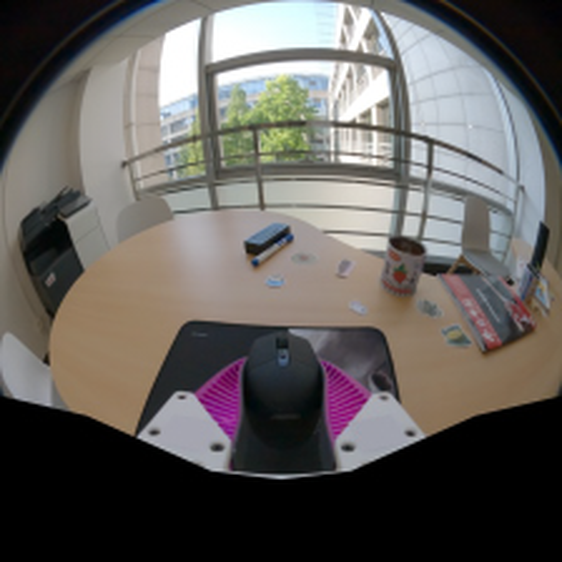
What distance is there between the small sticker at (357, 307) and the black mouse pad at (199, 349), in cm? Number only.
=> 24.4
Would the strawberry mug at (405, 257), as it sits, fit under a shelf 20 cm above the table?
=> Yes
